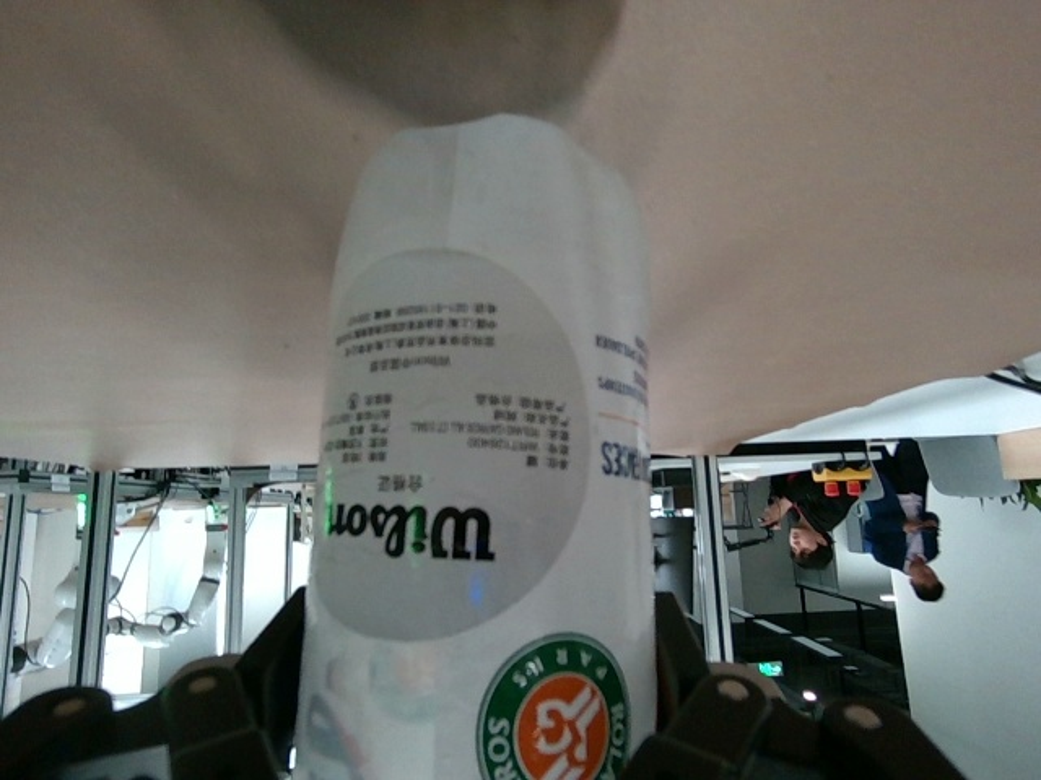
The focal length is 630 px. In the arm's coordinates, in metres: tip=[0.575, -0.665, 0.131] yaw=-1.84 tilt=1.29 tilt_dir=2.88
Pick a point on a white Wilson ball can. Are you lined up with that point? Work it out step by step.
White Wilson ball can: at (479, 645)
Where the gripper would land if lowered vertically: (471, 165)
Gap right in the image ≈ 0.004 m
Gap up in the image ≈ 0.058 m (as if seen from straight overhead; perspective puts the point's pixel below the landing spot)
Image right, in the arm's axes = (cos(yaw), sin(yaw)) = (cos(-1.84), sin(-1.84)) = (-0.266, -0.964)
Image up, in the arm's axes = (-sin(yaw), cos(yaw)) = (0.964, -0.266)
Move = gap right · image right + gap up · image up = 0.004 · (-0.266, -0.964) + 0.058 · (0.964, -0.266) = (0.055, -0.019) m
New position = tip + move = (0.575, -0.665) + (0.055, -0.019) = (0.630, -0.684) m
Distance to move = √(0.055² + (-0.019)²) = 0.058 m
Lined up (within 0.02 m)? 0.058 ≥ 0.02, so no
